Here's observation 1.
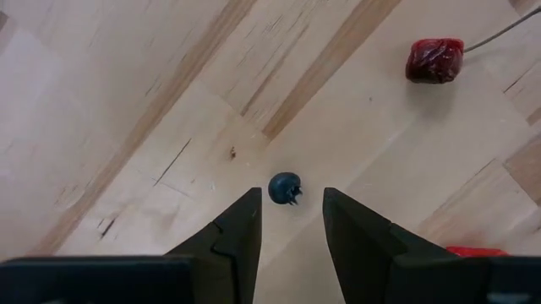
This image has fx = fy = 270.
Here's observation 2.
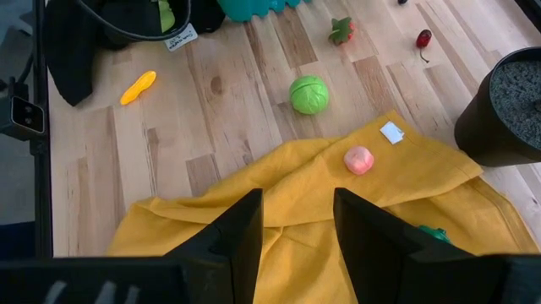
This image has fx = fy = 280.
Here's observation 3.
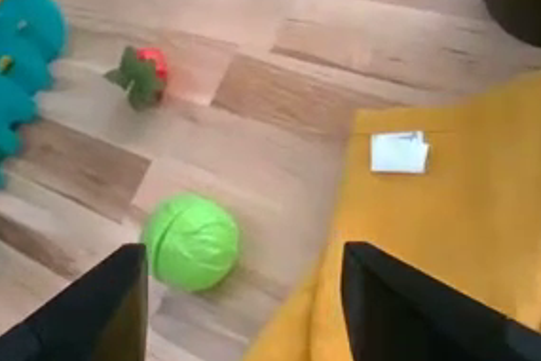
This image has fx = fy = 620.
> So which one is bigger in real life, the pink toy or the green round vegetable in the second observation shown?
The green round vegetable
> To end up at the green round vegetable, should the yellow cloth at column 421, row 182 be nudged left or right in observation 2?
Left
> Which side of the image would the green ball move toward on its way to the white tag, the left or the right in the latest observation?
Right
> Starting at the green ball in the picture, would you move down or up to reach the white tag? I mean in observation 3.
Up
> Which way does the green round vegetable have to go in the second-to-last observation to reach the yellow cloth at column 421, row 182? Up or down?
Down
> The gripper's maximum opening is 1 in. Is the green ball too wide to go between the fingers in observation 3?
Yep
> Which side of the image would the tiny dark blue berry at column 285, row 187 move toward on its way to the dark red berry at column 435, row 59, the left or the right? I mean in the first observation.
Right
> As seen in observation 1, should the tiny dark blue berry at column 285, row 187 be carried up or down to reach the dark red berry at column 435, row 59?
Up
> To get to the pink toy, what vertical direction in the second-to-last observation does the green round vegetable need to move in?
Down
